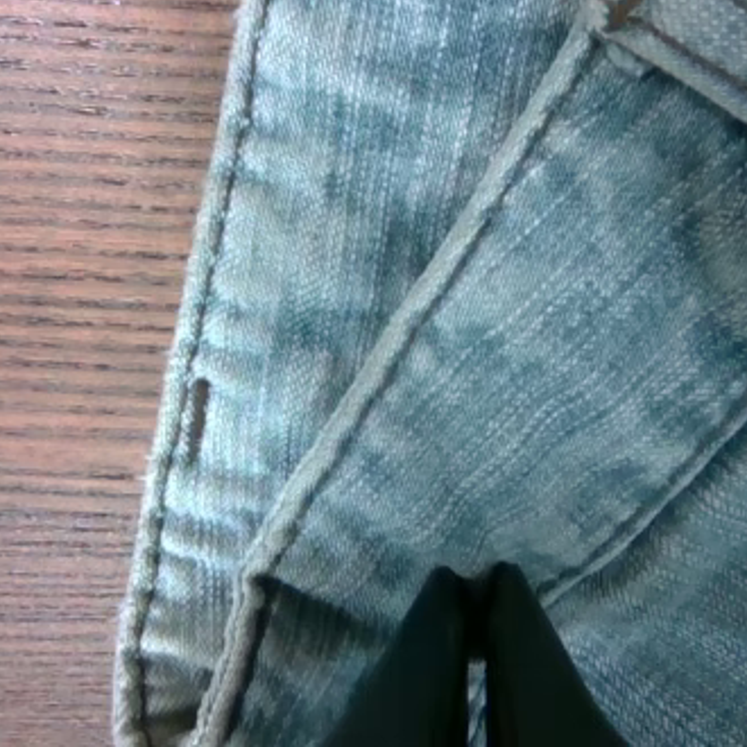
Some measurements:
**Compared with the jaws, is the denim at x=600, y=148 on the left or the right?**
right

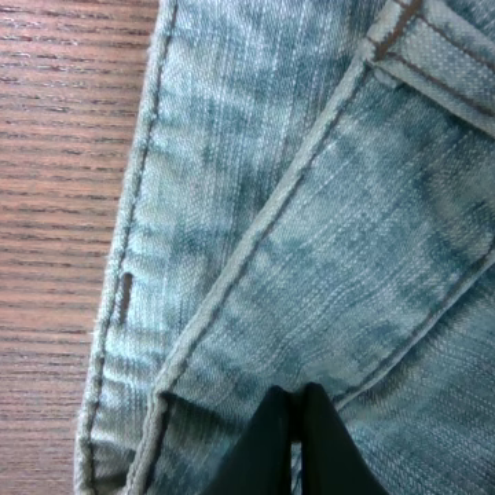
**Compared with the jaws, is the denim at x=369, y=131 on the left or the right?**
right

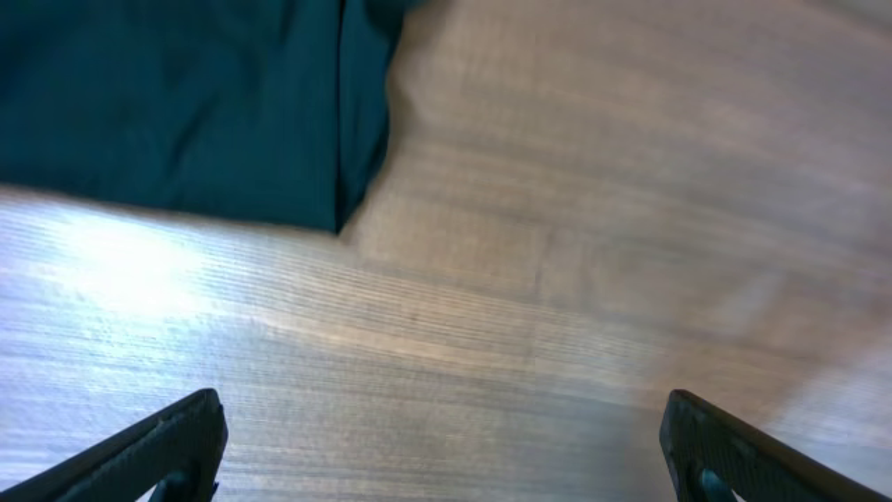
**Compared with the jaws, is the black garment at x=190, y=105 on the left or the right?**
left

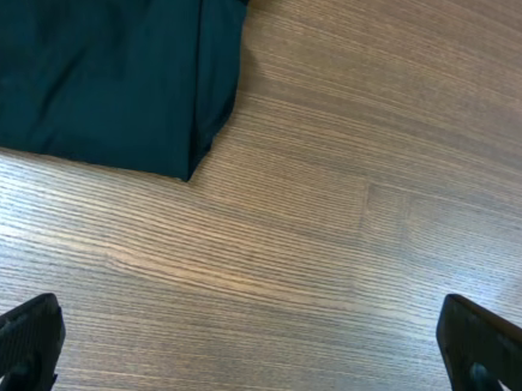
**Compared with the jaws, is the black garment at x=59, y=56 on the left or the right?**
left

